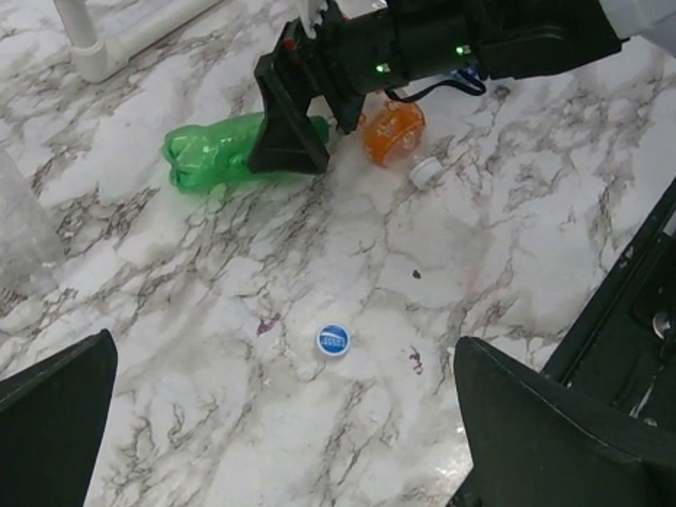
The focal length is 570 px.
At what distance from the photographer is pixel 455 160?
0.602 meters

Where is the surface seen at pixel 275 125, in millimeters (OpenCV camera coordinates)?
(-49, -100, 447)

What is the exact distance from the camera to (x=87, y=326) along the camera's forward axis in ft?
1.550

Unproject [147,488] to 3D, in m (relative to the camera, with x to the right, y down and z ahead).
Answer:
(-0.147, 0.182, 0.425)

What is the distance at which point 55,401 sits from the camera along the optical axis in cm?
11.1

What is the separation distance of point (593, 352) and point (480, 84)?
1.020 feet

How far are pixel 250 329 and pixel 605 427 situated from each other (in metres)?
0.424

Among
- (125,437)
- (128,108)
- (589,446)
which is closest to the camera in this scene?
(589,446)

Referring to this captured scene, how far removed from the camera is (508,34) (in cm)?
36.8

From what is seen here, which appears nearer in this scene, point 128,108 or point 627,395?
point 627,395

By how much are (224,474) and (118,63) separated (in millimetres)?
416

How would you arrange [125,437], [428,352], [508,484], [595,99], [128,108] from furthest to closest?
[595,99], [128,108], [428,352], [125,437], [508,484]

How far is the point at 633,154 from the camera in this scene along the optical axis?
0.641m

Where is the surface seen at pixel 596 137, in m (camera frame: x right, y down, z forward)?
(0.285, -0.128, 0.645)

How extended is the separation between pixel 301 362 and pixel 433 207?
0.681 ft

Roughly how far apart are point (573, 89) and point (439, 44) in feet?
1.122

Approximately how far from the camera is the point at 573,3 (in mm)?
348

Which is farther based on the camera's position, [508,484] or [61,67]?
[61,67]

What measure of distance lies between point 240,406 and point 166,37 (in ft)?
1.340

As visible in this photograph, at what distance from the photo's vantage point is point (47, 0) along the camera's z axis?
619 mm

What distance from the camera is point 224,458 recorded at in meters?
0.444

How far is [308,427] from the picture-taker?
464mm
